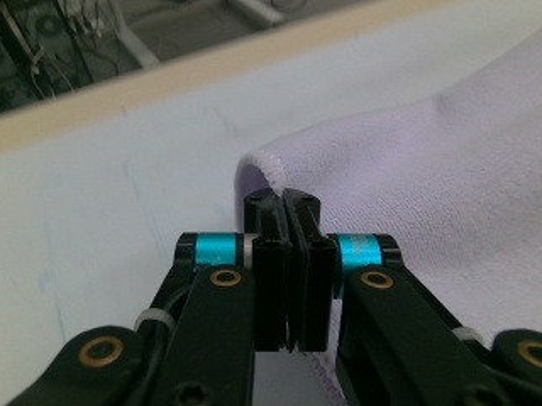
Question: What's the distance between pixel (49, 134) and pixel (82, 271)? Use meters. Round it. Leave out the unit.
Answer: 0.12

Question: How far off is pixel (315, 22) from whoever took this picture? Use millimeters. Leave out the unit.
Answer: 356

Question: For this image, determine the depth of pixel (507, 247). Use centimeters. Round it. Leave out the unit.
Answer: 17

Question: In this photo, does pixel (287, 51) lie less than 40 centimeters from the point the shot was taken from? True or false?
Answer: true

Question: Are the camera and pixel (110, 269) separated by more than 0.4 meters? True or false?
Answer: false

